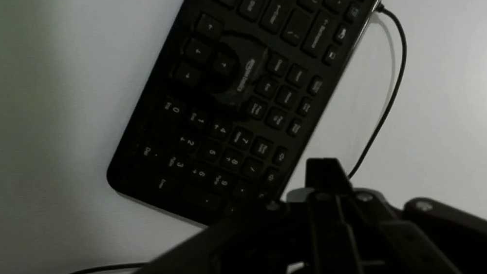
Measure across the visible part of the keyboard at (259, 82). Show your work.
Physical size ≈ 13.6 cm
Edges: (166, 39), (322, 111)
Size in pixels = √((322 − 166)² + (111 − 39)²) = 172 px
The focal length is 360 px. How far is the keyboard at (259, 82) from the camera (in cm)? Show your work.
Depth = focal length × physical size / size in pixels = 360 × 13.6 / 172 = 28.5 cm
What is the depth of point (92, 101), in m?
0.263
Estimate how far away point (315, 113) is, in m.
0.297
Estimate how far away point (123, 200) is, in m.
0.289
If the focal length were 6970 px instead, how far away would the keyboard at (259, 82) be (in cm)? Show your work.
Depth = focal length × physical size / size in pixels = 6970 × 13.6 / 172 = 551.1 cm
